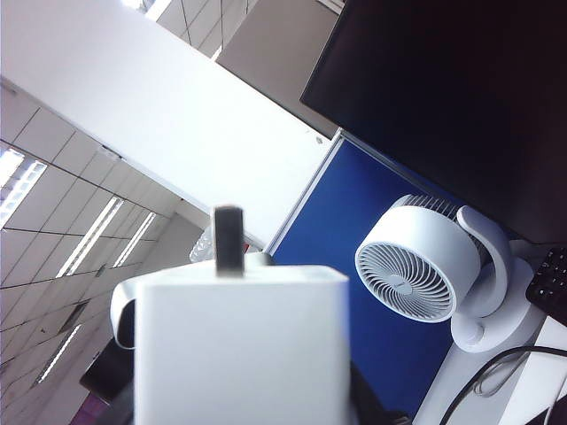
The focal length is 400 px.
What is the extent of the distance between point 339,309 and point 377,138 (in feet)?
1.28

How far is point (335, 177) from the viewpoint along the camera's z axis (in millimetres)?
781

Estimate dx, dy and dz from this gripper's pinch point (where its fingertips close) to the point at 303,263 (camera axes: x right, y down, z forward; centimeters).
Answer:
(3.7, 6.1, 65.9)

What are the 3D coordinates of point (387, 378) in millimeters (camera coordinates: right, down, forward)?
(183, 310, 749)

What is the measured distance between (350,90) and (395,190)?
1.421ft

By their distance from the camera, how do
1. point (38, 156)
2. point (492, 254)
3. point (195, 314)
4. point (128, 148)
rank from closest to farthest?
point (195, 314) → point (492, 254) → point (128, 148) → point (38, 156)

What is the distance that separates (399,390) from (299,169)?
1.09m

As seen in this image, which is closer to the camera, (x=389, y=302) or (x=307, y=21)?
(x=389, y=302)

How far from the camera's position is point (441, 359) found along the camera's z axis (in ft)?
2.51

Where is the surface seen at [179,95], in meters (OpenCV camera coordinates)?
(-0.446, -0.475, 1.652)

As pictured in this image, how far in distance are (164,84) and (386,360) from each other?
137.9 cm

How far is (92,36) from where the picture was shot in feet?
5.28

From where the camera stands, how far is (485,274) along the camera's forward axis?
0.67 m

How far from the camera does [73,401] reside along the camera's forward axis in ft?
12.93

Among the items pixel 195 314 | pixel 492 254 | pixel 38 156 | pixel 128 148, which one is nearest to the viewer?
pixel 195 314

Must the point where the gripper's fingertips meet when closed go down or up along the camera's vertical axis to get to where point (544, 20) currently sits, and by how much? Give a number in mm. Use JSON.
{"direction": "up", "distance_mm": 154}

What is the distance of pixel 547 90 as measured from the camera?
289 millimetres

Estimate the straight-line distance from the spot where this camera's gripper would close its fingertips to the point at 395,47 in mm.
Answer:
303

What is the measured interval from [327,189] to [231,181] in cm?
92.9

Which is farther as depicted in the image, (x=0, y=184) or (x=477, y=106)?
(x=0, y=184)

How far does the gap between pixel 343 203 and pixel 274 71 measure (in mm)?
1166

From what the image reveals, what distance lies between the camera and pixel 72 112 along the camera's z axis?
62.12 inches

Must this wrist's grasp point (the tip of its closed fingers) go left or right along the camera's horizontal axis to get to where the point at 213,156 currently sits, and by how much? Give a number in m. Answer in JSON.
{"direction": "left", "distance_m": 0.296}

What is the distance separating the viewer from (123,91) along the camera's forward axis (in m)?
1.61

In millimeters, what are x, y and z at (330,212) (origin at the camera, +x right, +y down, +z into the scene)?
(80, 3, 772)

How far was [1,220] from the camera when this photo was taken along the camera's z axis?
204.6 cm
